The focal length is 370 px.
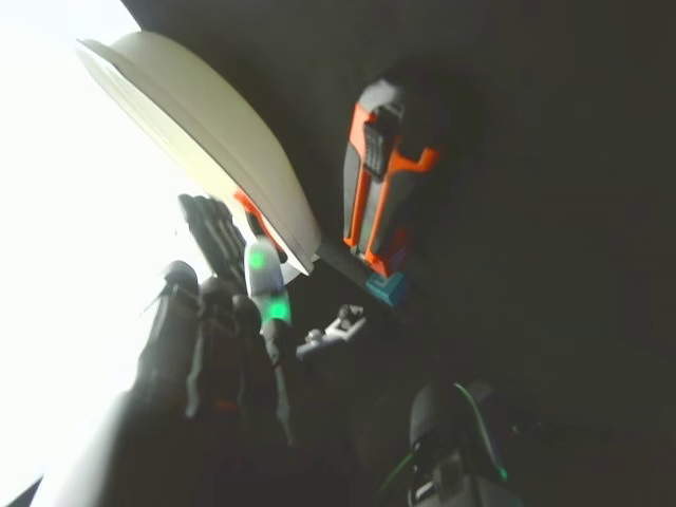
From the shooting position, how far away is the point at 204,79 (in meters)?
0.182

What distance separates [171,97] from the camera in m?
0.164

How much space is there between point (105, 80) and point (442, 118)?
0.249 meters

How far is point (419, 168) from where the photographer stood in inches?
4.38

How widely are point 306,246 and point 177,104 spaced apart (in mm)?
133

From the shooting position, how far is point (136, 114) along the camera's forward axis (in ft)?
0.875

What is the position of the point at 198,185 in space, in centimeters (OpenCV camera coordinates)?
(-15.1, -10.4, 36.9)

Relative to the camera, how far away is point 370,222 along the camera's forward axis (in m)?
0.160

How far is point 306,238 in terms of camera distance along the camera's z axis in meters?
0.273

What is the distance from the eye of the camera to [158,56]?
0.174 meters

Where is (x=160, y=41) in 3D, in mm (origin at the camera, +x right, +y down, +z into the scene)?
(-96, -127, 181)

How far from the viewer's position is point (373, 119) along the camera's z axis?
0.104m

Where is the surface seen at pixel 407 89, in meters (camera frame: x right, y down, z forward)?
(0.016, -0.051, 0.093)

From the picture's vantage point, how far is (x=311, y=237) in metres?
0.284
